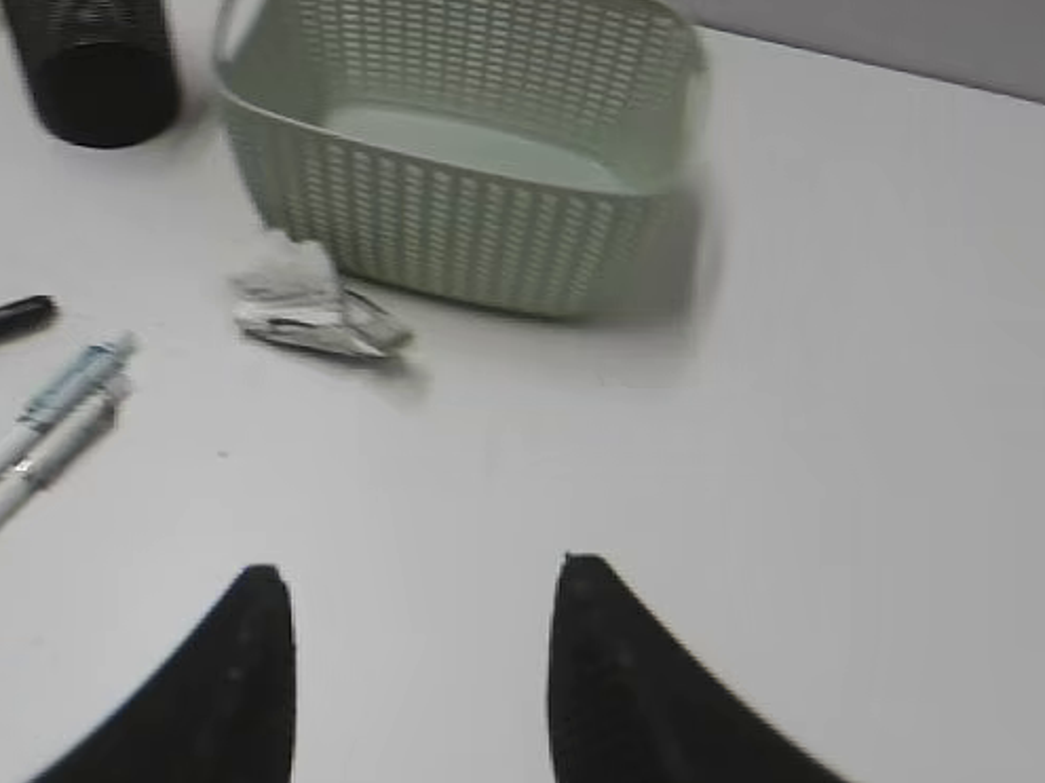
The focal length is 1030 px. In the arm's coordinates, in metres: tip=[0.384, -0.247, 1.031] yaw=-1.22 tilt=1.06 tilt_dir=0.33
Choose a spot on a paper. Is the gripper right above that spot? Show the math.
Paper: at (313, 307)
Spot straight below the gripper: below the picture
Offset right in the picture ≈ -0.035 m
Offset up in the picture ≈ 0.258 m
Picture right, in the arm's axes = (cos(yaw), sin(yaw)) = (cos(-1.22), sin(-1.22)) = (0.344, -0.939)
Picture up, in the arm's axes = (-sin(yaw), cos(yaw)) = (0.939, 0.344)
Move = offset right * picture right + offset up * picture up = -0.035 * (0.344, -0.939) + 0.258 * (0.939, 0.344) = (0.230, 0.122) m
Goal = tip + move = (0.384, -0.247) + (0.230, 0.122) = (0.614, -0.125) m
Length of the move = sqrt(0.230^2 + 0.122^2) = 0.260 m
Lined up (within 0.02 m)? 0.260 >= 0.02, so no
